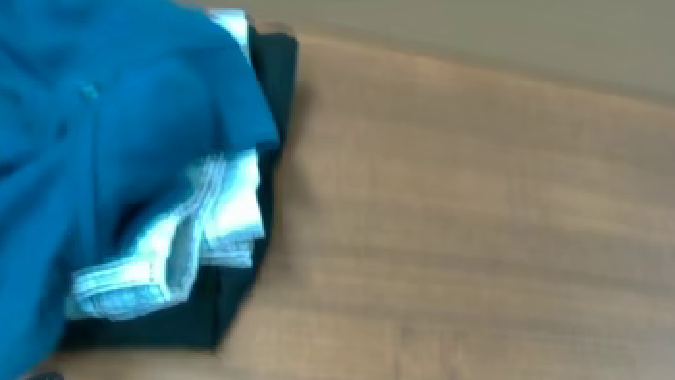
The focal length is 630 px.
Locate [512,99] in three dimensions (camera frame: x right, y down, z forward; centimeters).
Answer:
(16.2, -8.4, 56.9)

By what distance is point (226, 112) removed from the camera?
406 mm

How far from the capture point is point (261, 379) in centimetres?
37.5

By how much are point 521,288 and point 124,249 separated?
10.73 inches

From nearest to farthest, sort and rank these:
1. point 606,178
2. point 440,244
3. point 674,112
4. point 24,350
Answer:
point 24,350 → point 440,244 → point 606,178 → point 674,112

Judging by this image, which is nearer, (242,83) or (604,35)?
(242,83)

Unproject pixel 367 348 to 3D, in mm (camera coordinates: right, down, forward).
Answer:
(20, 100, 398)

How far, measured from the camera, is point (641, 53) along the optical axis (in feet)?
1.861

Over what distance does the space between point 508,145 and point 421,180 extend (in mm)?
96

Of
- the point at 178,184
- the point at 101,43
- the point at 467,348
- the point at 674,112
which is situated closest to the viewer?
the point at 178,184

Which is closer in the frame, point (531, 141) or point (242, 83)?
point (242, 83)

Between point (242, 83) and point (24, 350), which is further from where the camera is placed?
point (242, 83)

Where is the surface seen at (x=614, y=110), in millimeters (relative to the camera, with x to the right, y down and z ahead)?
(268, -76, 586)

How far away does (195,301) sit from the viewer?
1.208ft

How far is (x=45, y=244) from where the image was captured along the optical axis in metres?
0.295

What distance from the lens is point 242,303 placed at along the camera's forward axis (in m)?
0.401

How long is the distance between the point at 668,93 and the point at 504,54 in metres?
0.178

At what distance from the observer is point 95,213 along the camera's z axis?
30.2 centimetres

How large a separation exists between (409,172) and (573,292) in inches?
6.02

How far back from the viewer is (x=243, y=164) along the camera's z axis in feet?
1.319

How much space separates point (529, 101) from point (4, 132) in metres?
0.430

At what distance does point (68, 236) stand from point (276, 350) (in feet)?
0.482

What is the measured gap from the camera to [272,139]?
1.337 feet
